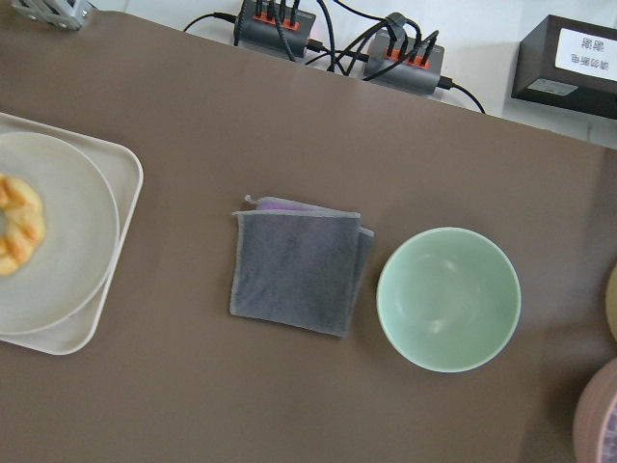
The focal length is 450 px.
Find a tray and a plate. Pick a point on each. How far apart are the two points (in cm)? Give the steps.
Tray: pixel (117, 161), depth ≈ 45.6 cm
Plate: pixel (67, 269), depth ≈ 44.8 cm
Gap across the image ≈ 11.9 cm
Depth gap = 45.6 - 44.8 = 0.8 cm
Distance = √(gap across the image² + depth gap²) = √(11.9² + 0.8²) = 11.9 cm
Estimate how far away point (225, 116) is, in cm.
46.4
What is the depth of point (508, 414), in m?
0.462
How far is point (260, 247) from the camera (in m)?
0.448
